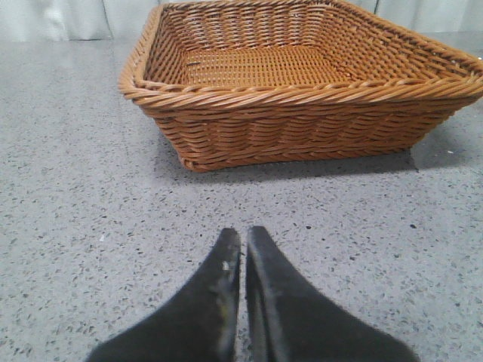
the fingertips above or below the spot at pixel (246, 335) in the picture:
Above
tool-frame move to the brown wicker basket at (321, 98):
Right by 46 mm, then up by 34 mm, then forward by 110 mm
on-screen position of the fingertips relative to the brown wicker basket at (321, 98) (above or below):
Below
